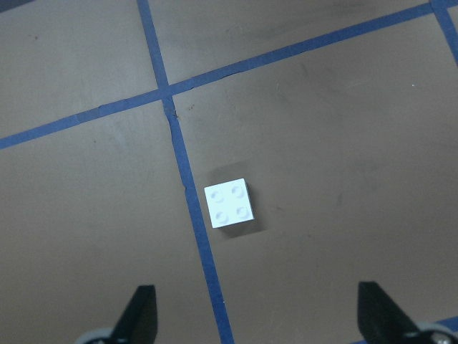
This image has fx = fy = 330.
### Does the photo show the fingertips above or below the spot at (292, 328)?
Above

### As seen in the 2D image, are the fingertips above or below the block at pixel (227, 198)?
Below

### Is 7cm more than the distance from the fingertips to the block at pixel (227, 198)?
No

